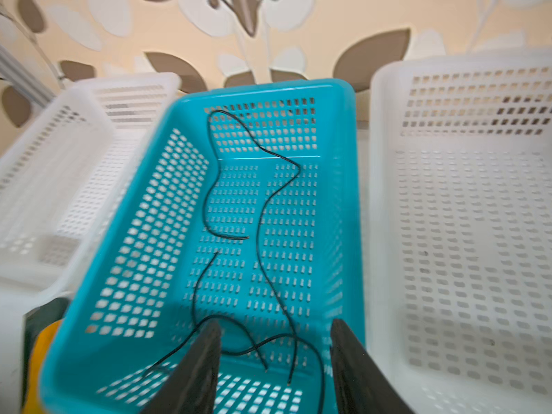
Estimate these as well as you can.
[request] Tell which is farther away: pixel (x=250, y=161) or the blue basket @ (x=150, y=214).
[reply] pixel (x=250, y=161)
[request] What's the camera's distance to pixel (x=392, y=111) (meters)?
[reply] 0.303
[request] Can you tell how far pixel (x=215, y=306) is from the camera (meters)?
[reply] 0.294
[request] Which of the two, pixel (x=325, y=237) or pixel (x=222, y=204), is further from the camera?
[reply] pixel (x=222, y=204)
